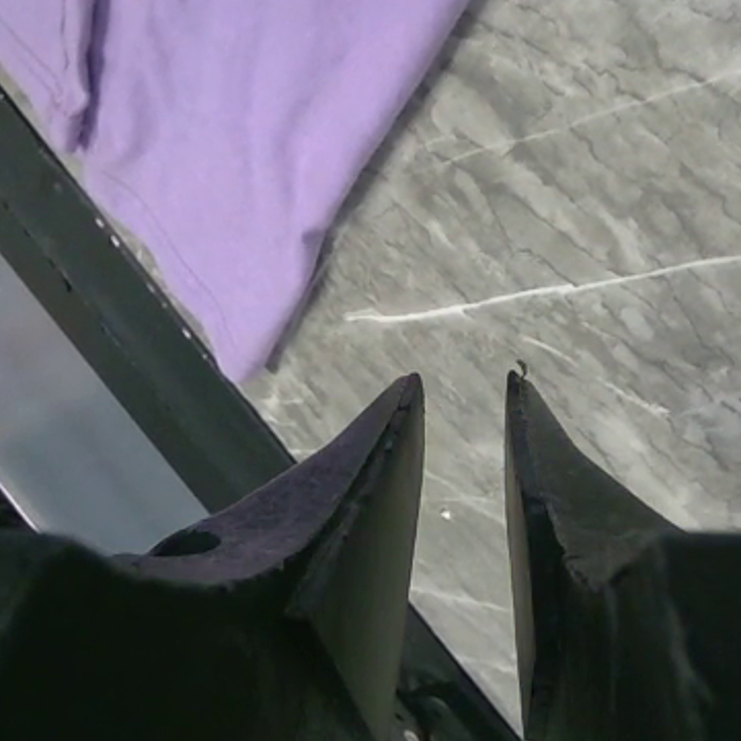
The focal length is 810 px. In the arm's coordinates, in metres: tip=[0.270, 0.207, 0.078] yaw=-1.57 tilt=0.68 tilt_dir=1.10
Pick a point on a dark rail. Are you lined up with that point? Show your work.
Dark rail: pixel (64, 280)
Where the gripper would land if it went straight down: (632, 250)
Offset right in the image ≈ -0.307 m
Offset up in the image ≈ -0.118 m
Image right, in the arm's axes = (cos(yaw), sin(yaw)) = (cos(-1.57), sin(-1.57)) = (0.001, -1.000)
Image up, in the arm's axes = (-sin(yaw), cos(yaw)) = (1.000, 0.001)
Move = offset right × image right + offset up × image up = -0.307 × (0.001, -1.000) + (-0.118) × (1.000, 0.001) = (-0.118, 0.307) m
Target = tip + move = (0.270, 0.207) + (-0.118, 0.307) = (0.152, 0.514) m
Distance to move = √((-0.118)² + 0.307²) = 0.329 m
Lined up (within 0.02 m)? 0.329 ≥ 0.02, so no
